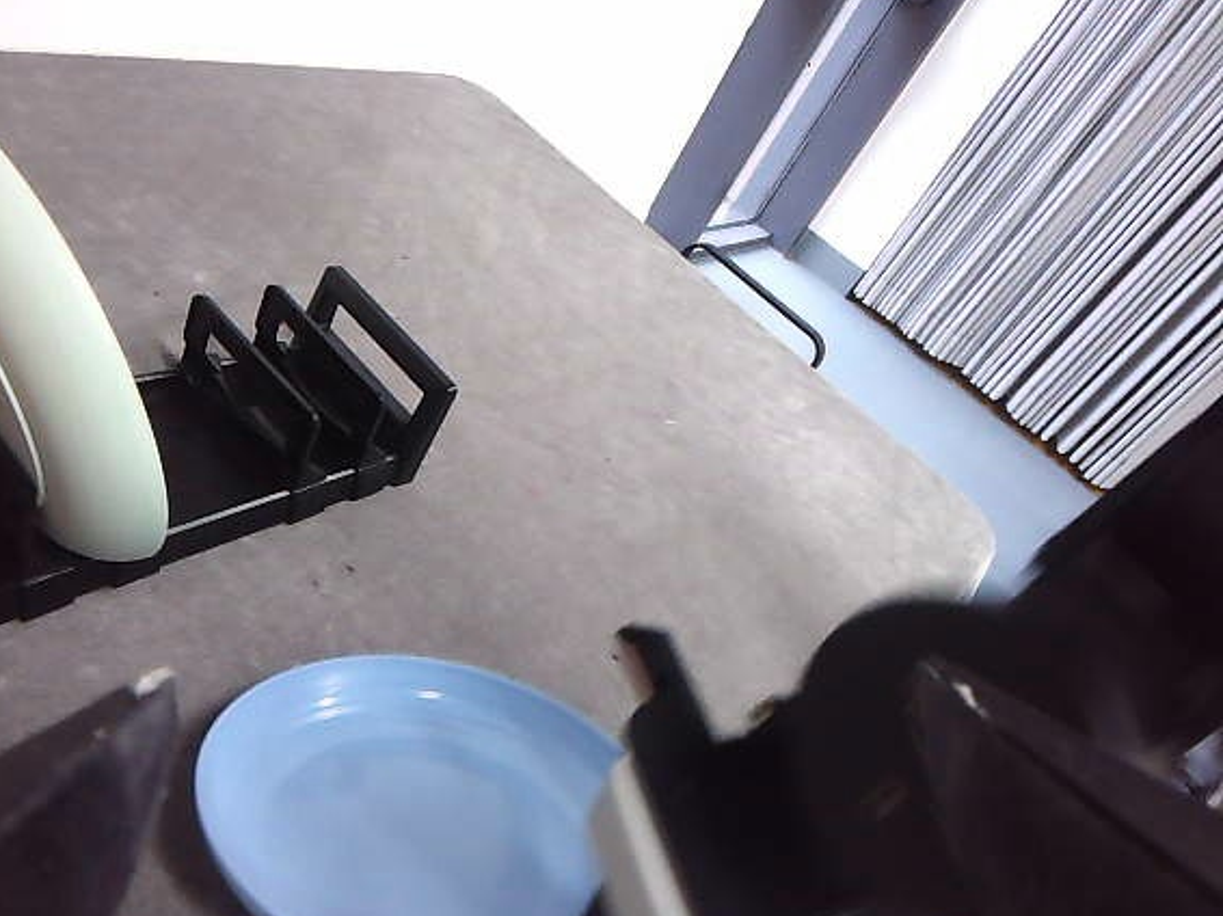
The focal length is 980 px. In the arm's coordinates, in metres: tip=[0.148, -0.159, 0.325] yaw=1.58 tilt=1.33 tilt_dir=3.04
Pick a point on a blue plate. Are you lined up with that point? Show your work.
Blue plate: at (394, 804)
Going straight down, the gripper lands: below the picture
Error right in the picture ≈ 0.047 m
Error up in the picture ≈ 0.187 m
Picture right, in the arm's axes = (cos(yaw), sin(yaw)) = (cos(1.58), sin(1.58)) = (-0.009, 1.000)
Picture up, in the arm's axes = (-sin(yaw), cos(yaw)) = (-1.000, -0.009)
Move = error right × picture right + error up × picture up = 0.047 × (-0.009, 1.000) + 0.187 × (-1.000, -0.009) = (-0.187, 0.045) m
New position = tip + move = (0.148, -0.159) + (-0.187, 0.045) = (-0.039, -0.114) m
Distance to move = √((-0.187)² + 0.045²) = 0.192 m
Lined up (within 0.02 m)? 0.192 ≥ 0.02, so no
